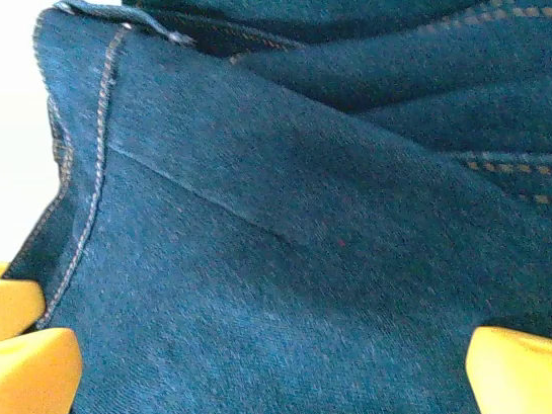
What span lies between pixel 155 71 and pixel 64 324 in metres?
0.11

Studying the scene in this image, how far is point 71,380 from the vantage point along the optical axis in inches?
3.58

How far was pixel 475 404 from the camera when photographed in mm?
96

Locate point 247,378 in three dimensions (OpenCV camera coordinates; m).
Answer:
(-0.009, 0.052, 0.121)

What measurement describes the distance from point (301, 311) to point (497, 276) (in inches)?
1.95

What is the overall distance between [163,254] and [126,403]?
54 mm

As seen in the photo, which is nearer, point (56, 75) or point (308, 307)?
point (308, 307)

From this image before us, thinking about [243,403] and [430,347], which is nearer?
[430,347]

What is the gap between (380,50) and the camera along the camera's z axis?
0.378 ft

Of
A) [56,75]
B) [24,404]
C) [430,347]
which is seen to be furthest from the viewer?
[56,75]

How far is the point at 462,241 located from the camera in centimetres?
9.6

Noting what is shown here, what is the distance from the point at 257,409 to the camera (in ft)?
0.39

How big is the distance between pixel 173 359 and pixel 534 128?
0.413ft

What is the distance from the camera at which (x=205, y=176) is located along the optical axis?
0.409ft

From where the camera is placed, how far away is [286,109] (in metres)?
0.12

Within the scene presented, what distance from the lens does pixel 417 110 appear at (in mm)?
108

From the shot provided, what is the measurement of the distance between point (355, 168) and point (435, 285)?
0.117 ft

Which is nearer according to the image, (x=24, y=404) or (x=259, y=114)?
(x=24, y=404)

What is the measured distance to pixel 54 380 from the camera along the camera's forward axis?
8.4cm

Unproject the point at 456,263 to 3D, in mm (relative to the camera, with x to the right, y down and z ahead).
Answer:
(43, 14, 96)

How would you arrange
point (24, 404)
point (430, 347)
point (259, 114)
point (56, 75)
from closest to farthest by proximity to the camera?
point (24, 404), point (430, 347), point (259, 114), point (56, 75)

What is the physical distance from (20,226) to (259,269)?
25.1 cm

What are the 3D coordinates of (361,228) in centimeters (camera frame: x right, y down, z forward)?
(2.2, 0.6, 10.5)
